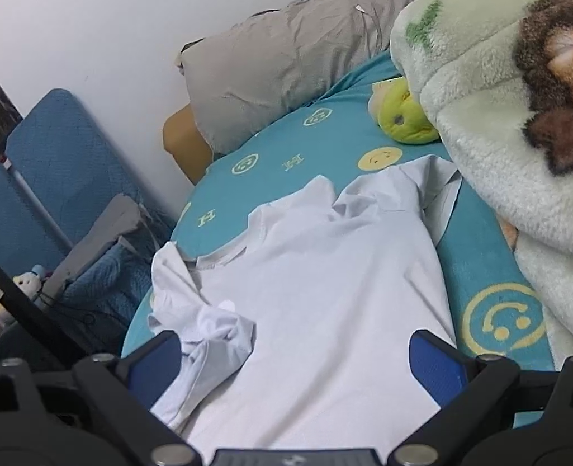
Question: please estimate depth for the teal bed sheet seen at column 283, row 165
A rough figure will do.
Answer: around 0.79 m

Question: Relative to the camera, is point column 168, row 145 farther off than the green plush toy seen at column 401, row 114? (Y/N)
Answer: Y

Question: The white T-shirt seen at column 322, row 293 closer than point column 560, row 85? (Y/N)
Answer: N

Question: Give me the range from the camera to the grey pillow seen at column 289, row 59. A rough figure will do.
Answer: around 0.99 m

Question: For point column 248, row 74 and point column 125, row 405, whose distance to the camera is larger?
Answer: point column 248, row 74

